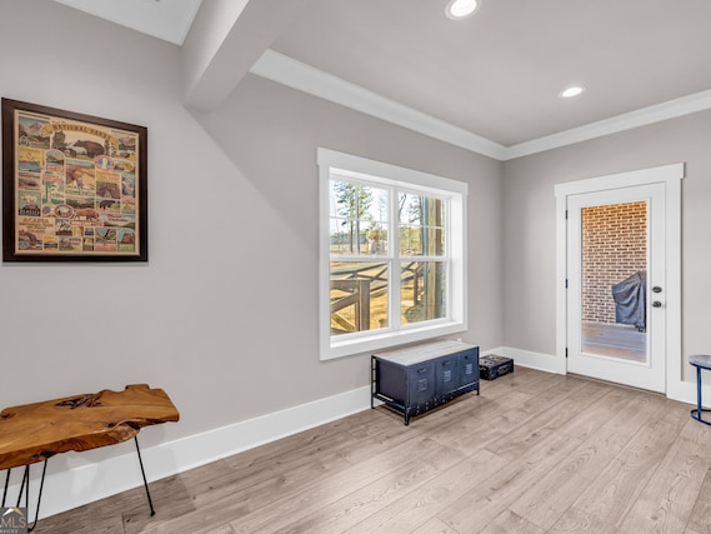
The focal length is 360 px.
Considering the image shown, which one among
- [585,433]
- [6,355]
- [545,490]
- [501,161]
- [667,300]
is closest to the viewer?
[6,355]

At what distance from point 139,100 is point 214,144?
46 centimetres

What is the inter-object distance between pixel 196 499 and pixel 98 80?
2.33 meters

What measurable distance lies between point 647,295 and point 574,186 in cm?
131

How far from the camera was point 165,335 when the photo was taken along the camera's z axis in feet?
7.01

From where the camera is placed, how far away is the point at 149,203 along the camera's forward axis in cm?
209

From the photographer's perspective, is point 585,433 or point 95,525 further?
point 585,433

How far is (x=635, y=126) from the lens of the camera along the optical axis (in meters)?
3.60

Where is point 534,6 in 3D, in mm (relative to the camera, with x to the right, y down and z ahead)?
(1012, -1475, 2070)

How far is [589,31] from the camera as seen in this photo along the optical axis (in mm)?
2309

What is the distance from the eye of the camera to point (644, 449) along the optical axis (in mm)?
2478

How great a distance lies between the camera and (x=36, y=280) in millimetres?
1777

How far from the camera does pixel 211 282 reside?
2.31 m

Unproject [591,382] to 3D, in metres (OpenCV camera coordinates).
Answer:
(2.48, 1.21, 3.86)

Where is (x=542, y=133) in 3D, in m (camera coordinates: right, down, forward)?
(2.09, -1.50, 4.08)

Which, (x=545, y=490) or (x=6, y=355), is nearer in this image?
(x=6, y=355)

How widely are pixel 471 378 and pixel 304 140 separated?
2.57 metres

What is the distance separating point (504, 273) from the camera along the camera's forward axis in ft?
15.3

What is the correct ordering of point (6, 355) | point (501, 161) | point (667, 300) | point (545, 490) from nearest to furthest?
point (6, 355) → point (545, 490) → point (667, 300) → point (501, 161)

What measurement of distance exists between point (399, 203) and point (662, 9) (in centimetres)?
215

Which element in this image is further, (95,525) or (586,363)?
(586,363)

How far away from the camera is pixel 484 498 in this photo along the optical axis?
1.95 meters

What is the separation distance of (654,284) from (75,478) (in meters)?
4.72
